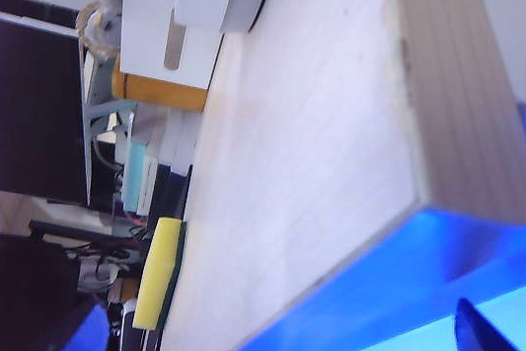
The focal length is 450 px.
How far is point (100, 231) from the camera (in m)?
1.48
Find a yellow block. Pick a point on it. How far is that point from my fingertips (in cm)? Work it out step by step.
Where the fingertips would meet: at (277, 304), depth ~ 9.6 cm
Yellow block: at (161, 258), depth ~ 46.1 cm
Forward = object depth - fingertip depth = 46.1 - 9.6 = 36.5 cm
Right of the fingertips ~ -15.3 cm
Down from the fingertips ~ 9.5 cm
Straight-line distance = sqrt(forward**2 + right**2 + down**2) = sqrt(36.5**2 + (-15.3)**2 + 9.5**2) = 40.7 cm
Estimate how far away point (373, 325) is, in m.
0.12
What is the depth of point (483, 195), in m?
0.07
